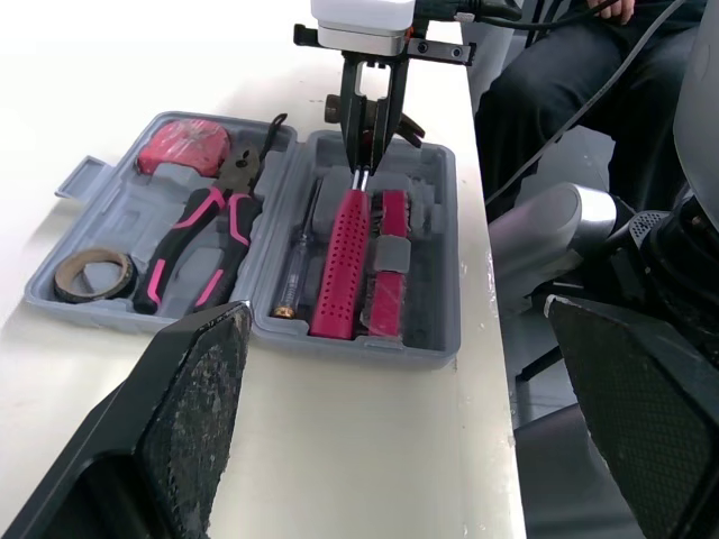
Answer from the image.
Input: Is the point at (371, 44) nearer the camera than the point at (206, 264) is? Reply YES or NO.
Output: YES
Input: Which is closer: the point at (457, 201), the tool case at (360, 343)?
Output: the tool case at (360, 343)
Input: Camera-to-point at (387, 271) range in inches? No need to be exact.
Output: around 11 inches
